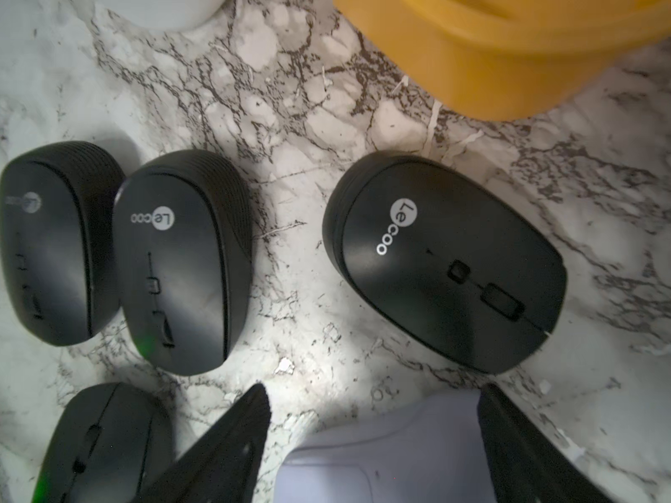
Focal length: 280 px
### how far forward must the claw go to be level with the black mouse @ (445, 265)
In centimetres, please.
Still 2 centimetres.

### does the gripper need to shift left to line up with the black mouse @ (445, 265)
Nope

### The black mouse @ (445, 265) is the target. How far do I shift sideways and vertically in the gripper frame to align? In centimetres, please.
It's 2 centimetres right and 4 centimetres up in the gripper's frame.

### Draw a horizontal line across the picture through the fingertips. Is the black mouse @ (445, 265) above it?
Yep.

